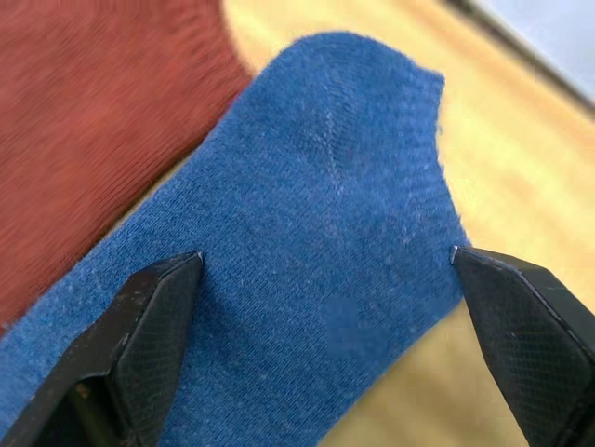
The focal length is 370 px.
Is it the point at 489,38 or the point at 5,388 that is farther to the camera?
the point at 489,38

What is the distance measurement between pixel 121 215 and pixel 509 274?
10.6 cm

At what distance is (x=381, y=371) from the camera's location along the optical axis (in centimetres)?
9.8

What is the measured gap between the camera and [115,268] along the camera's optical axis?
0.321 ft

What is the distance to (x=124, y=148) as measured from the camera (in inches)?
4.42

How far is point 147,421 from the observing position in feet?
0.216

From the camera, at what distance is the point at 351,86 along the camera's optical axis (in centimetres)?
11.3

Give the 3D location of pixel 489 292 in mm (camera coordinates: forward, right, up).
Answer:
(85, 45, -17)

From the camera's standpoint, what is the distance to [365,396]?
0.102 metres

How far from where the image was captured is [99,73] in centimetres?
11.9

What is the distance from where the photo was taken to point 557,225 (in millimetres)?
124

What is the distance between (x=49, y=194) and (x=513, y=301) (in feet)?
0.414

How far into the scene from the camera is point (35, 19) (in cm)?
12.3

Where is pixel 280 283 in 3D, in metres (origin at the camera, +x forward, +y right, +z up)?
(0.099, -0.005, -0.017)

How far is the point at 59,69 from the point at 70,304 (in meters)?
0.078

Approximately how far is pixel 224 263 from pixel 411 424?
0.226 feet

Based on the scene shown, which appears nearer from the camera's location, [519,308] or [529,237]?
[519,308]

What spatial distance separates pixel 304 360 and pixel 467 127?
0.099 metres

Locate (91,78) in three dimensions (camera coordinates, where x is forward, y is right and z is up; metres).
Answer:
(0.118, -0.068, 0.047)

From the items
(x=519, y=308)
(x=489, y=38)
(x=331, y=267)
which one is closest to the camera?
(x=519, y=308)

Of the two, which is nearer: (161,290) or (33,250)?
(161,290)

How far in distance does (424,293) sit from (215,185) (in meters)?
0.067

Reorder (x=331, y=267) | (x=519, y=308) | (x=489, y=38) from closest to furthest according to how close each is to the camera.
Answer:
(x=519, y=308) → (x=331, y=267) → (x=489, y=38)
